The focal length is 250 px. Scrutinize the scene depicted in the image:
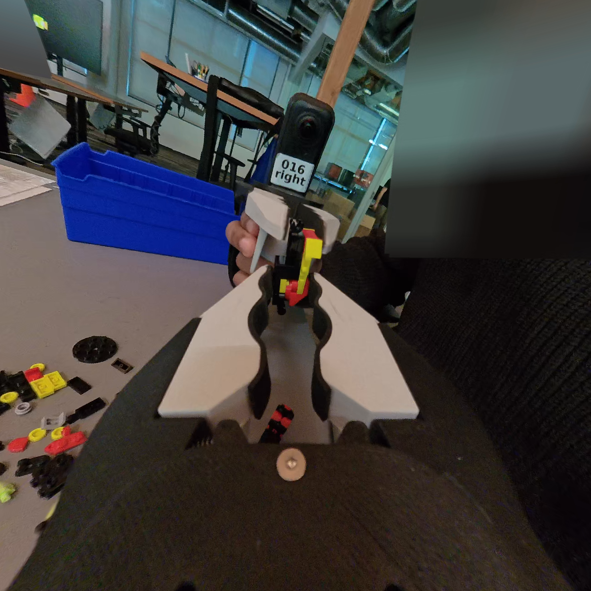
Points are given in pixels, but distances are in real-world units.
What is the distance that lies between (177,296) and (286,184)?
0.691 feet

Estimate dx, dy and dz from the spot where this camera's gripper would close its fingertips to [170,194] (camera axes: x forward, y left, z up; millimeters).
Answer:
(382, 269, 203)

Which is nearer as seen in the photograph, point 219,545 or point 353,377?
point 219,545

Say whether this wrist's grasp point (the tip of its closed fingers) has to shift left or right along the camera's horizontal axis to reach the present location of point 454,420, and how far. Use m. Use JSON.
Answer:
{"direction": "right", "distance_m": 0.040}

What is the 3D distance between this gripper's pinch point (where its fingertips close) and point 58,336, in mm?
235

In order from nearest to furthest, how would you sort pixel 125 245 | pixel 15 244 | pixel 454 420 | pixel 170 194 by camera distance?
pixel 454 420
pixel 15 244
pixel 125 245
pixel 170 194

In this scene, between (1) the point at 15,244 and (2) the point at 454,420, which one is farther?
(1) the point at 15,244

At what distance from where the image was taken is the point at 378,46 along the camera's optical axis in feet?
9.885

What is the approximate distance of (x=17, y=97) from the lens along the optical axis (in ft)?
12.344

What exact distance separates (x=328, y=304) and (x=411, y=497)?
67mm

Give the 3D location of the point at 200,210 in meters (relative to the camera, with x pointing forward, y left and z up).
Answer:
(0.392, 0.150, 0.134)

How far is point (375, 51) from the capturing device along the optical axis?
305.5 centimetres

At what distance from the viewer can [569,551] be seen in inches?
5.12

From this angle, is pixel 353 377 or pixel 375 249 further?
pixel 375 249

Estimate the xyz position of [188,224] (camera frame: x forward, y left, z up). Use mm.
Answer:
(400, 173, 115)

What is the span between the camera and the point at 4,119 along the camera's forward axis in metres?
2.123

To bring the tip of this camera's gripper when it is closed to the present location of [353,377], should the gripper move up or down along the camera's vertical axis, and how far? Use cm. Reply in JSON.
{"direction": "down", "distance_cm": 3.9}

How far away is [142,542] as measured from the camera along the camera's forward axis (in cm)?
4.1

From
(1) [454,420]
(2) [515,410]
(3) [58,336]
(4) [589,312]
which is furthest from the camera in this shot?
(3) [58,336]

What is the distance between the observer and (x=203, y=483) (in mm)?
47

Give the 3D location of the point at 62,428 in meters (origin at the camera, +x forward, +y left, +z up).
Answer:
(0.168, 0.158, -0.090)

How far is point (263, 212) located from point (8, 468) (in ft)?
0.701

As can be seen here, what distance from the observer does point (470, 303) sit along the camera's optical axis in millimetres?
217

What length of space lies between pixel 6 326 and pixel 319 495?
0.310 metres

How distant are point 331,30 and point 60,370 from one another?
4526 mm

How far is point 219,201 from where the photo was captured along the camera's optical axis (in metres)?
0.581

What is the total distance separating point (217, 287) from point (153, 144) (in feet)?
11.040
